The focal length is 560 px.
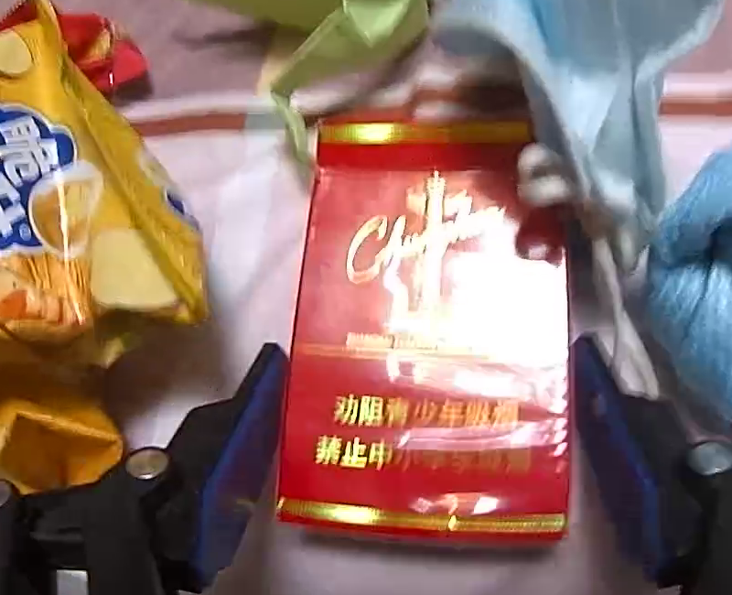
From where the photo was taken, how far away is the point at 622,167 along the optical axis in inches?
3.52

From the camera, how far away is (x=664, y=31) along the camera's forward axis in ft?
0.279

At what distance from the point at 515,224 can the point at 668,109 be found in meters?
0.067

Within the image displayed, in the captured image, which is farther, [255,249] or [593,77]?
[255,249]

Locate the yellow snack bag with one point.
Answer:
[36, 247]

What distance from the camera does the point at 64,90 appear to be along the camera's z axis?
4.89 inches

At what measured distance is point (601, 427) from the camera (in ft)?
0.302

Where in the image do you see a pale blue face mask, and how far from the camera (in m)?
(603,27), 0.085 m

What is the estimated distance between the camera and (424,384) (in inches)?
4.25

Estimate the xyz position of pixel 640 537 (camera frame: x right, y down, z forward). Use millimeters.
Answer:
(38, 36, 70)

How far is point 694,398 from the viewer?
103 millimetres

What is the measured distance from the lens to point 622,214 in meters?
0.091

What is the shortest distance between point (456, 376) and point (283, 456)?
3.8cm

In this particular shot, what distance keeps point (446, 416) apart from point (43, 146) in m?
0.111

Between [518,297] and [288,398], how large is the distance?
0.050 m

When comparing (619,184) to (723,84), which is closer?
(619,184)

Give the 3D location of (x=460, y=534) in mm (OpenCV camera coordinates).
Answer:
(17, 45, 99)

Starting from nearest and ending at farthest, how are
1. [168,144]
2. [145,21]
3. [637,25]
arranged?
[637,25], [168,144], [145,21]

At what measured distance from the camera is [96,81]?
0.611 feet

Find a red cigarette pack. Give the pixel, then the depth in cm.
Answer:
(429,329), 11.1 cm
